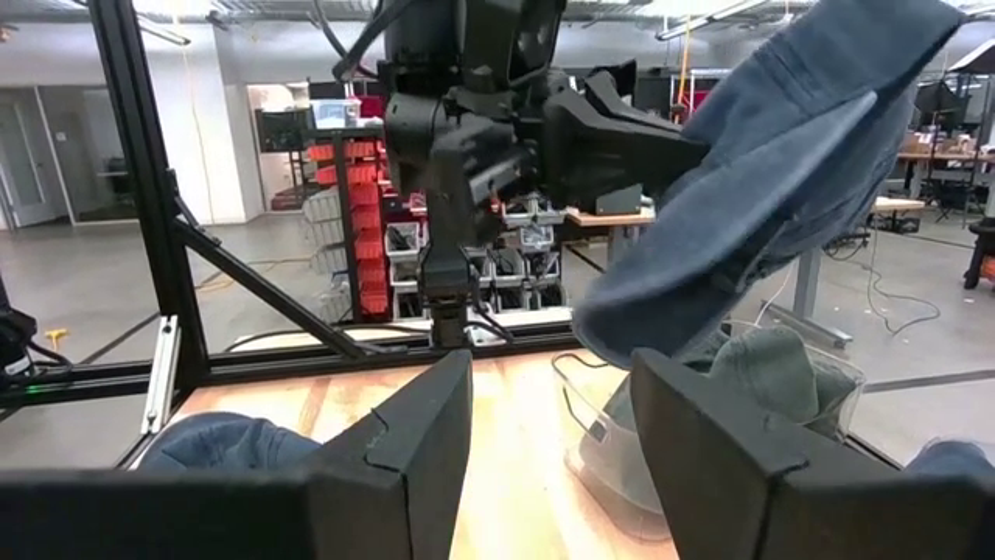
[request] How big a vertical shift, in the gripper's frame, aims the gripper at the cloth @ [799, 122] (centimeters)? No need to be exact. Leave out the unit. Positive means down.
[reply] -5
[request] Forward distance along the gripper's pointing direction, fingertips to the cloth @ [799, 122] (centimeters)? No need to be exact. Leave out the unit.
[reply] 12
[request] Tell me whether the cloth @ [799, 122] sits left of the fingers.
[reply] No.
